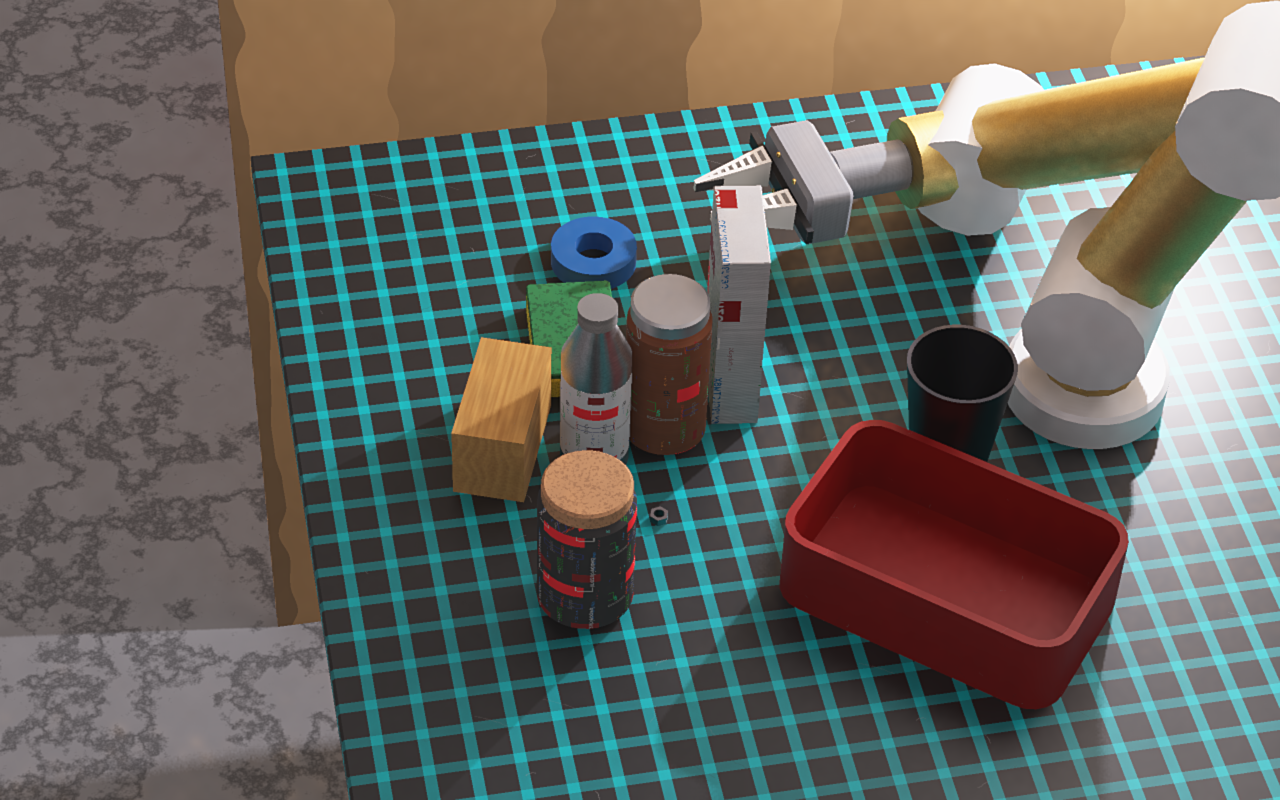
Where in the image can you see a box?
(737, 302)

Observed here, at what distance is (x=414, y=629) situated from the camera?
213.2cm

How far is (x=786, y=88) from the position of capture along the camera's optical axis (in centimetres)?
273.9

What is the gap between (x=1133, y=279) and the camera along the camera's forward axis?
2.17 metres

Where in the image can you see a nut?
(659, 512)

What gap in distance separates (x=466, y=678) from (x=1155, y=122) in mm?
648

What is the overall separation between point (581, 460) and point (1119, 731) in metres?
0.43

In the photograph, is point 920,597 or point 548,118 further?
point 548,118

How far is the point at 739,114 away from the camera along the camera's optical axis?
100.52 inches

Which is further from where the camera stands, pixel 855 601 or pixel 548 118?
pixel 548 118

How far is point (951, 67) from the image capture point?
2.76m

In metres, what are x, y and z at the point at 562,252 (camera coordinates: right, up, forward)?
(-0.064, 0.122, 2.394)

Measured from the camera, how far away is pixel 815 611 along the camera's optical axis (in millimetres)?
2147

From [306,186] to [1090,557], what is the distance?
0.76 metres

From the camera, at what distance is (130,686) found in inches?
121.51

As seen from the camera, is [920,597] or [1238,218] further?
[1238,218]

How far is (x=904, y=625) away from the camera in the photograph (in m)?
2.10

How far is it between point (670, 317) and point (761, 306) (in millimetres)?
77

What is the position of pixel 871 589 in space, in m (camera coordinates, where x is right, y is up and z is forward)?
(0.168, -0.138, 2.097)
